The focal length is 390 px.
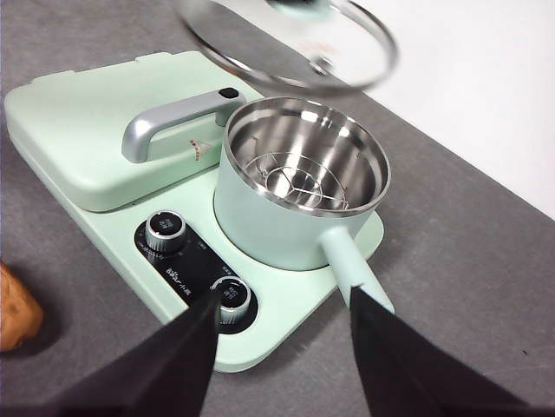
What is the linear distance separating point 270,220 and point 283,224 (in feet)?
0.038

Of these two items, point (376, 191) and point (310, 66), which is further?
point (310, 66)

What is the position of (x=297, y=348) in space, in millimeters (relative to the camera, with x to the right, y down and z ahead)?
(13, 136, 377)

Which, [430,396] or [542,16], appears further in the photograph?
[542,16]

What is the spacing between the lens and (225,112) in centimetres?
40.7

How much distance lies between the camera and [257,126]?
389 millimetres

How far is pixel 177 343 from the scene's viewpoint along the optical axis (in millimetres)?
87

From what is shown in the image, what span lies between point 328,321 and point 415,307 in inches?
4.39

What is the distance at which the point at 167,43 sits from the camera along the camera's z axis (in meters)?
0.688

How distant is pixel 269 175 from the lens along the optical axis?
1.323 ft

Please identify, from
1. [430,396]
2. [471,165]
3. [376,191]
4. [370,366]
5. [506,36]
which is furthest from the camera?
[471,165]

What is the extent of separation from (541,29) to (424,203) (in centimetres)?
29.3

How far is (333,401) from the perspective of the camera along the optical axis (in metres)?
0.353

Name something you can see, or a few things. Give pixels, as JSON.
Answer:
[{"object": "wire rack", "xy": [305, 184]}]

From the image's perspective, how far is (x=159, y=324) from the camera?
0.357 meters

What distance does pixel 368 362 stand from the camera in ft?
0.334

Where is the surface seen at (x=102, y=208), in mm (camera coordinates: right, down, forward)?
(-160, 1, 347)

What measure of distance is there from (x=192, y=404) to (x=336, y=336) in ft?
1.049
